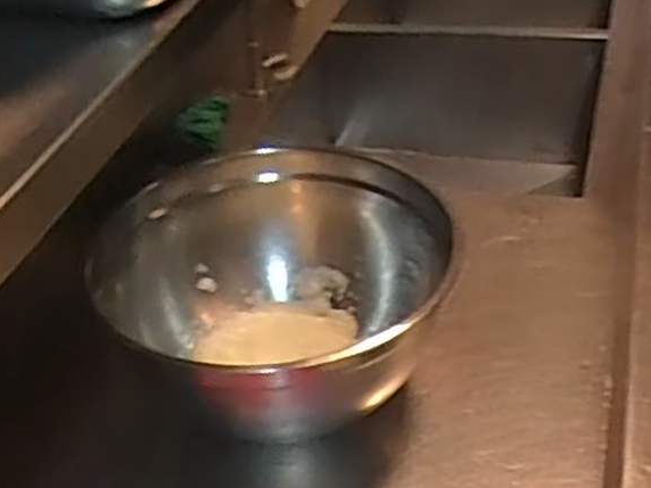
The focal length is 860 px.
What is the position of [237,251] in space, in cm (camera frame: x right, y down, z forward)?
(-8.9, 0.9, 87.0)

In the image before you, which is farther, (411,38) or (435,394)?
(411,38)

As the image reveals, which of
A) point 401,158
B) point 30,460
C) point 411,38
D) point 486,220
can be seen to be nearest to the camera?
point 30,460

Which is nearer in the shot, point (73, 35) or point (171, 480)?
point (73, 35)

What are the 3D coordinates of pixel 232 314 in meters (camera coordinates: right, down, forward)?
(-0.094, 0.071, 0.866)

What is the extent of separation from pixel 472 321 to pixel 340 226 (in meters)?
0.164

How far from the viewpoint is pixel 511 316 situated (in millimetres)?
883

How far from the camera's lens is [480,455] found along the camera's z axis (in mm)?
734

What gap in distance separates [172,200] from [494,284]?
0.349 meters

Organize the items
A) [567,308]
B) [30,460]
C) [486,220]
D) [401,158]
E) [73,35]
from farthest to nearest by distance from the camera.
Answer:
[401,158]
[486,220]
[567,308]
[30,460]
[73,35]

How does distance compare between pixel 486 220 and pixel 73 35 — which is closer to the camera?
pixel 73 35

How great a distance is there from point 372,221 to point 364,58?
72.6cm

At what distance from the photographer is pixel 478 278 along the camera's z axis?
930 mm

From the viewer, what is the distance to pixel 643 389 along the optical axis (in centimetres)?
77.2

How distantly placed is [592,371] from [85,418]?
46.1 cm

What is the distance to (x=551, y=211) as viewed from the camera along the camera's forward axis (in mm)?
1014

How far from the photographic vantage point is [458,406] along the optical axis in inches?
30.71

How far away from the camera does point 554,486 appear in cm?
70.0

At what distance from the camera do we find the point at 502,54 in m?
1.434

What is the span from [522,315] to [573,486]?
8.71 inches

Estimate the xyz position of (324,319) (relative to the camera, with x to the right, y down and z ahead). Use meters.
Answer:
(-0.001, 0.076, 0.871)

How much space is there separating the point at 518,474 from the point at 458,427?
0.243 ft

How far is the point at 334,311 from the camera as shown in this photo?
2.864 feet
